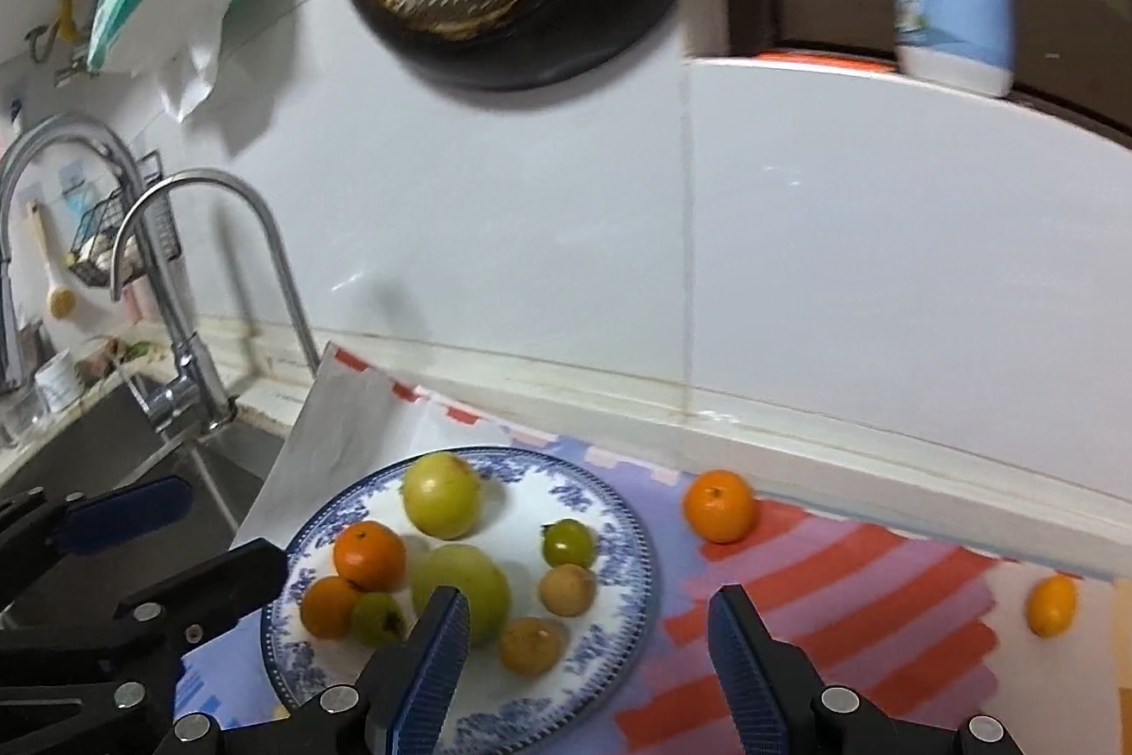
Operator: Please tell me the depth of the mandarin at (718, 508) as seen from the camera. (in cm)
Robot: 27.6
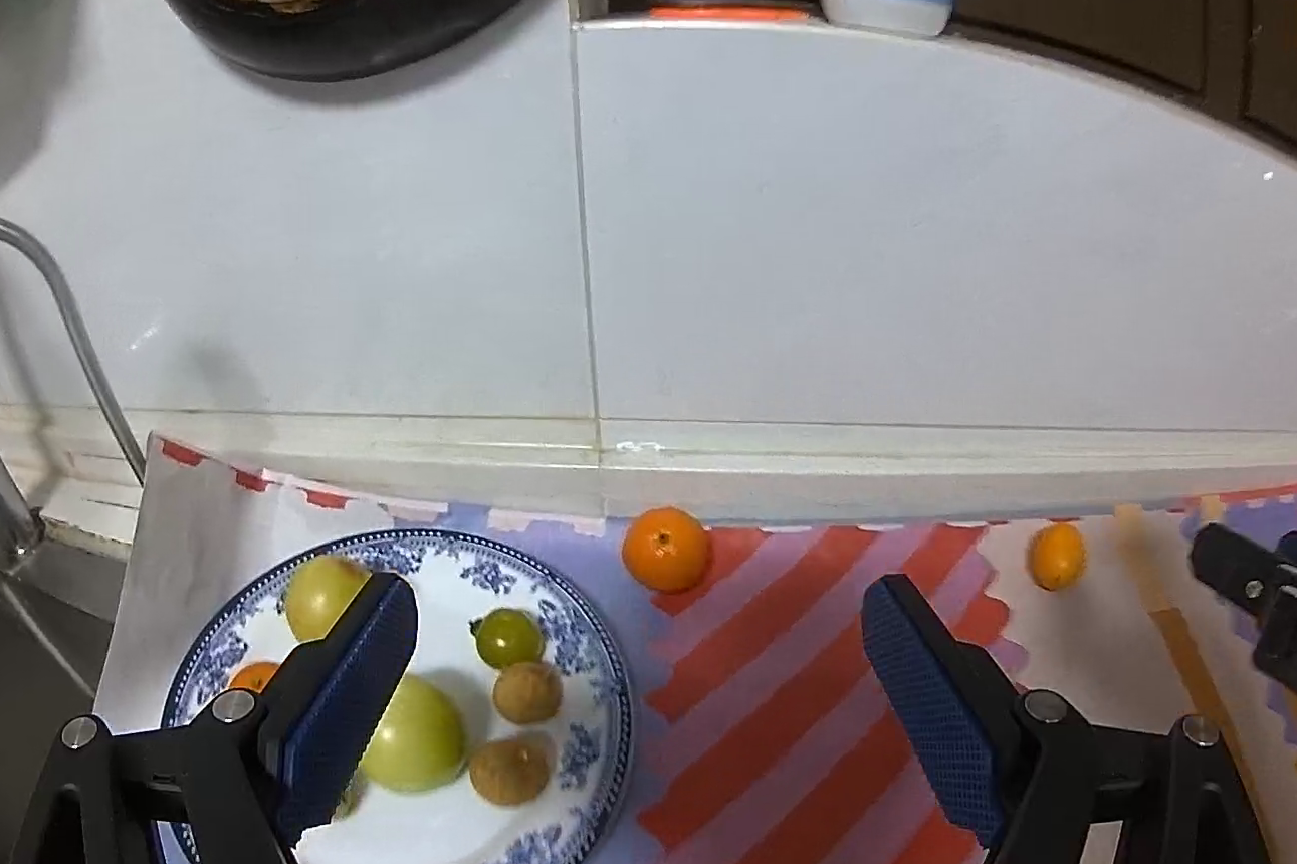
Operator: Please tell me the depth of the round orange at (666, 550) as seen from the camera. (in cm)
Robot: 27.7
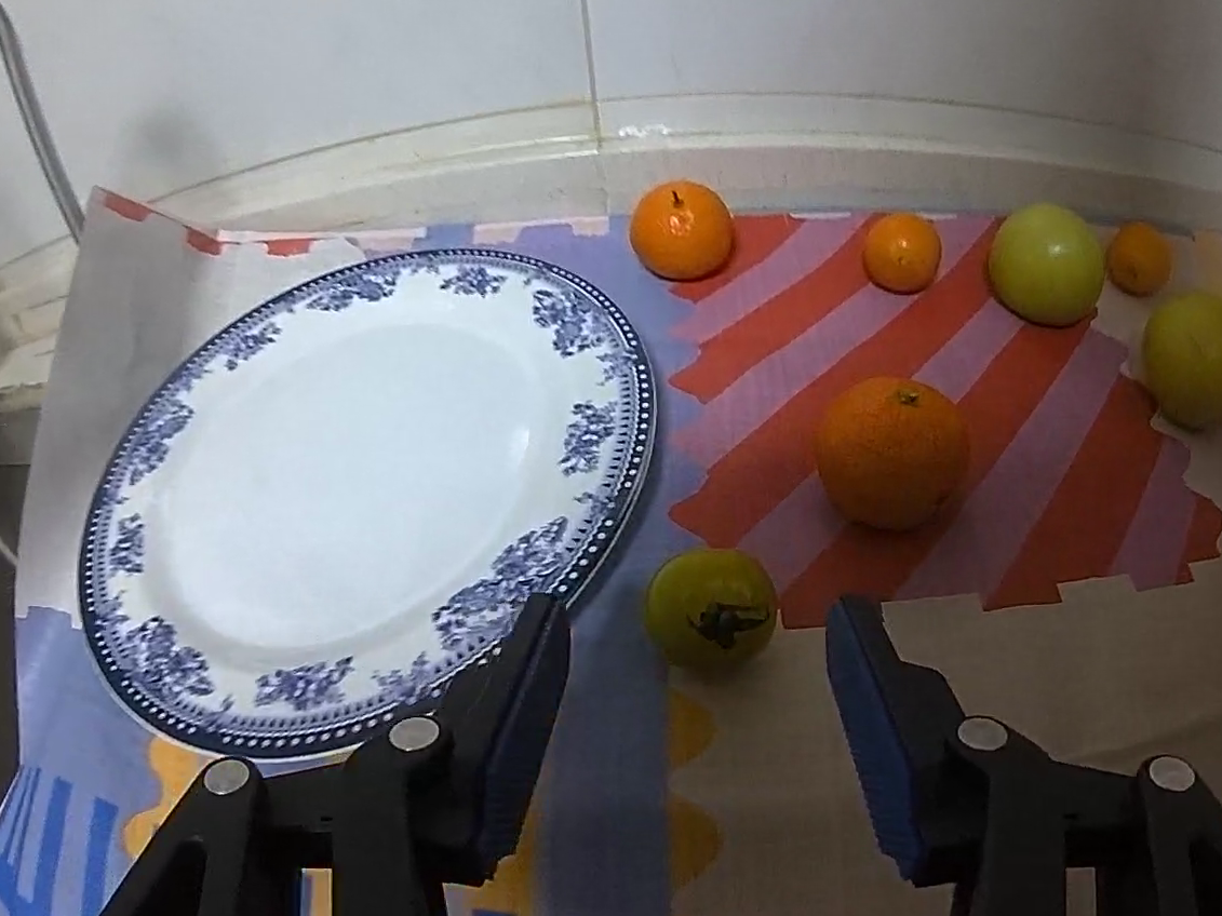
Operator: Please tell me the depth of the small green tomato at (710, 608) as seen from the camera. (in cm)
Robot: 13.8
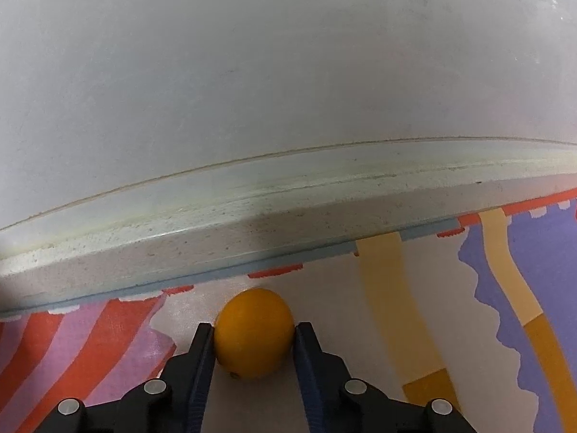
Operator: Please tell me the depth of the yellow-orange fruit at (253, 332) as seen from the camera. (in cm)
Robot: 10.7
